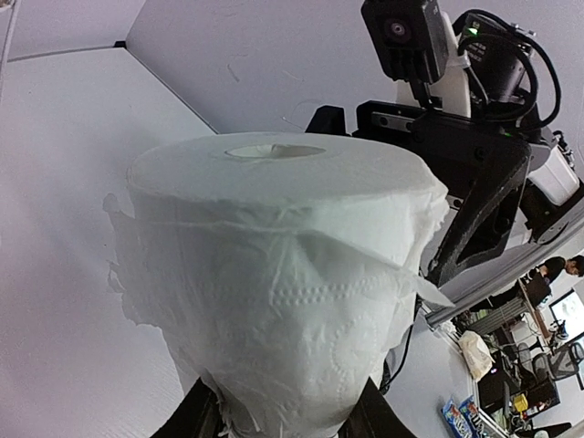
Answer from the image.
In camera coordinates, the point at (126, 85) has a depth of 20.6 inches.
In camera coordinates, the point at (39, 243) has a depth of 10.4 inches.
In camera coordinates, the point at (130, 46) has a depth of 24.9 inches.
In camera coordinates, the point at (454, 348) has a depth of 28.7 inches.
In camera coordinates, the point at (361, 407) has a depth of 2.4 inches.
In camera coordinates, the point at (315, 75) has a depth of 22.0 inches.
